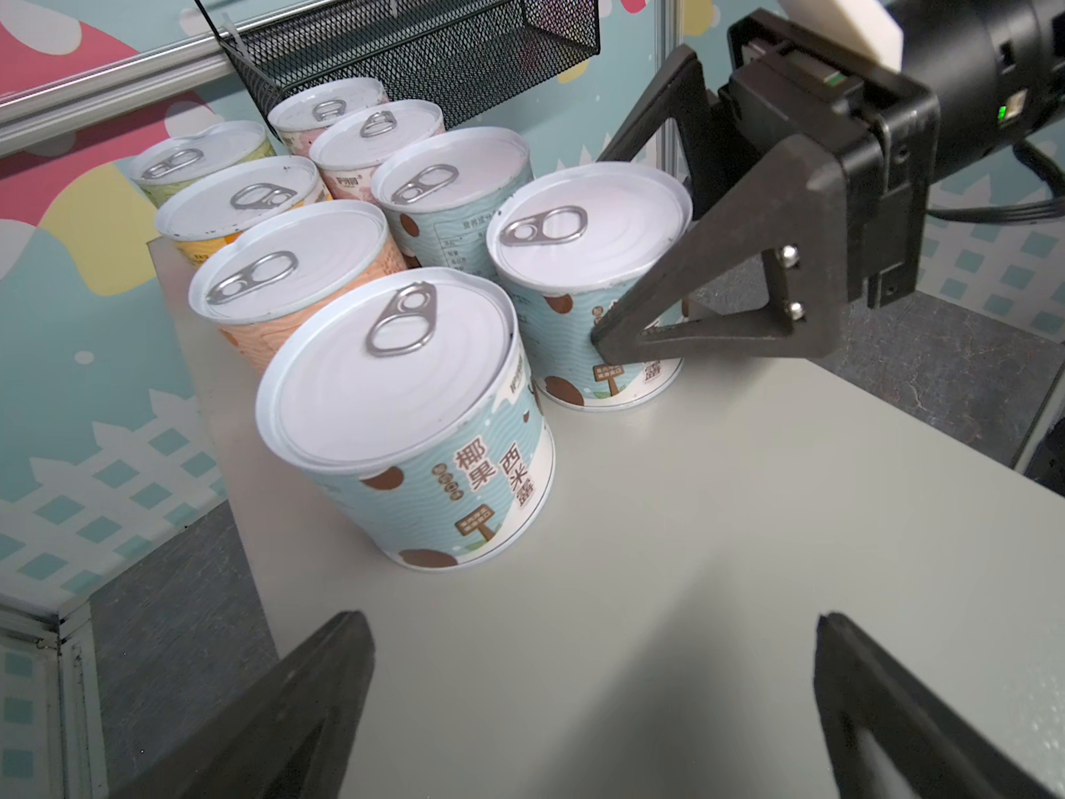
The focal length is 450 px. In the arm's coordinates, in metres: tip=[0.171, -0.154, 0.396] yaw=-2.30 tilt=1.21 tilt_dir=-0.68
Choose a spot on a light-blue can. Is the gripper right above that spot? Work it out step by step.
Light-blue can: pixel (448, 181)
Where the gripper would land: (605, 686)
Error right in the picture ≈ -0.057 m
Error up in the picture ≈ 0.174 m
Picture right, in the arm's axes = (cos(yaw), sin(yaw)) = (cos(-2.30), sin(-2.30)) = (-0.666, -0.746)
Picture up, in the arm's axes = (-sin(yaw), cos(yaw)) = (0.746, -0.666)
Move = error right * picture right + error up * picture up = -0.057 * (-0.666, -0.746) + 0.174 * (0.746, -0.666) = (0.168, -0.073) m
New position = tip + move = (0.171, -0.154) + (0.168, -0.073) = (0.339, -0.227) m
Distance to move = sqrt(0.168^2 + (-0.073)^2) = 0.183 m
Lined up (within 0.02 m)? 0.183 >= 0.02, so no
